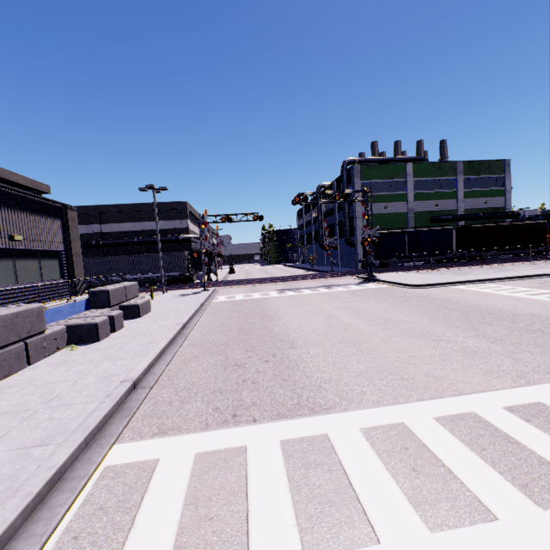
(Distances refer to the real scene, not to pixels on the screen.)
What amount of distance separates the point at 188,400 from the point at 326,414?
10.1 feet

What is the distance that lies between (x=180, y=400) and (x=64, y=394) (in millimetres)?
2783

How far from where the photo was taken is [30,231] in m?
12.6

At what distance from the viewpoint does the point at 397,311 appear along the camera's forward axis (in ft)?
44.2

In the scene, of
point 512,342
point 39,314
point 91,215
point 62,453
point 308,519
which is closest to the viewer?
point 308,519

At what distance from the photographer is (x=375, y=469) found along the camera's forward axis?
393cm

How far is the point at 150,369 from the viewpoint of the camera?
26.5 feet

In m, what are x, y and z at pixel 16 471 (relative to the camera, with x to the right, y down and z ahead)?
(-3.78, 2.87, 4.02)

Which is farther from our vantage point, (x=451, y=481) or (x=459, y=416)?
(x=459, y=416)

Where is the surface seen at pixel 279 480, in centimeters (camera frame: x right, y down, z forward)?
(7, 288, 385)

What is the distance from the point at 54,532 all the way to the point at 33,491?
0.63 m

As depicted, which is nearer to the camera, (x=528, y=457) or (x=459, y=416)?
(x=528, y=457)

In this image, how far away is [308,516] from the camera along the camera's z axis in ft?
10.8

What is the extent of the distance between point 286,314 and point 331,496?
439 inches

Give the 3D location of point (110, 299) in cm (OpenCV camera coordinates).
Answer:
(-834, 124, 1393)

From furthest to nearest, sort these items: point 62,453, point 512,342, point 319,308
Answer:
point 319,308, point 512,342, point 62,453

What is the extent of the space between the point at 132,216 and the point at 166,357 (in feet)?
107

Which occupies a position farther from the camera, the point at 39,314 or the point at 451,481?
the point at 39,314

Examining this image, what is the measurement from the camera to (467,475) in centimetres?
372

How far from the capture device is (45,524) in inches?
132

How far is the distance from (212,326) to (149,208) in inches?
1140

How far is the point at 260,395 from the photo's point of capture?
6242mm

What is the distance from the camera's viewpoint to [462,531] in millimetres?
3004
